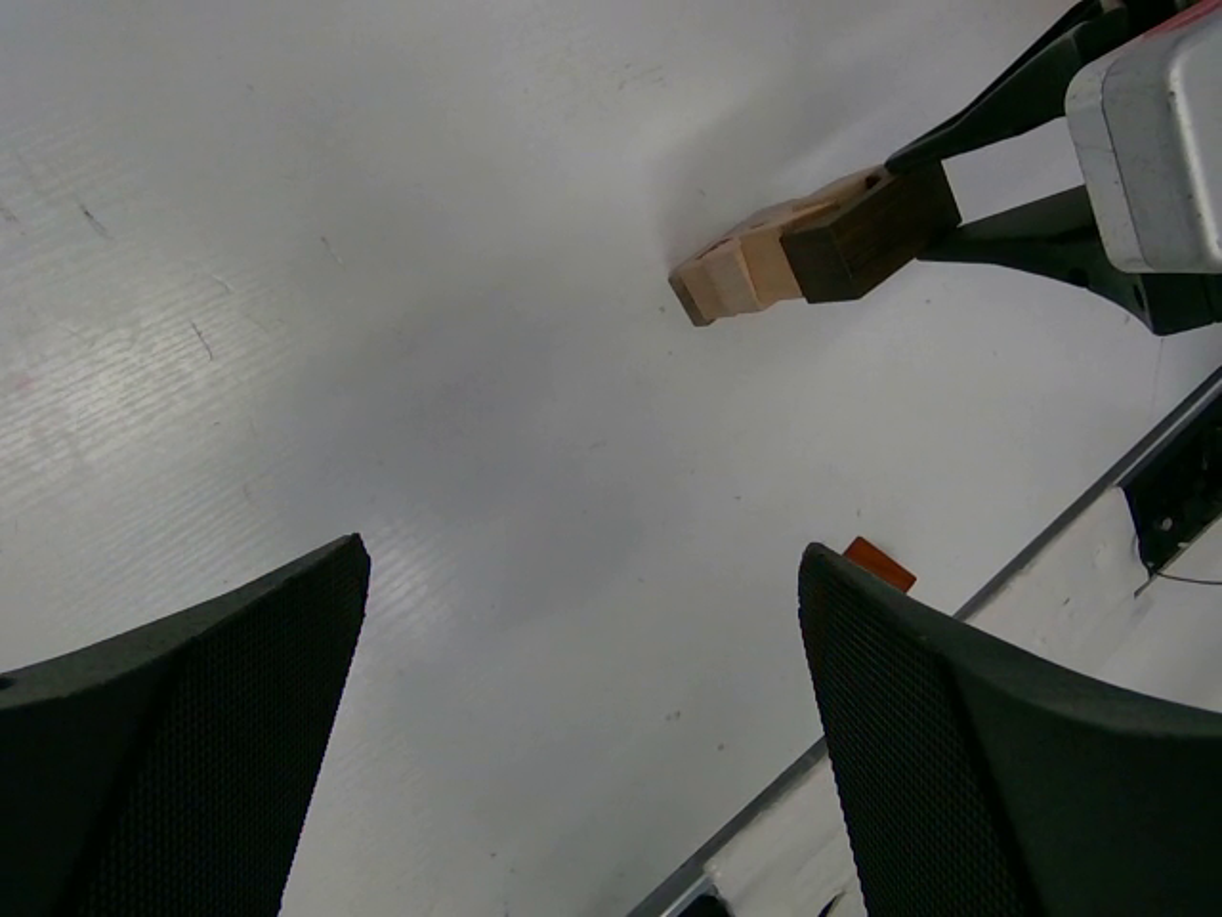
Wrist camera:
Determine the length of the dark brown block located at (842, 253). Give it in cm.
6.5 cm
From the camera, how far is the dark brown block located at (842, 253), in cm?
26.9 cm
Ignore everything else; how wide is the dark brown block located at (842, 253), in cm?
3.1 cm
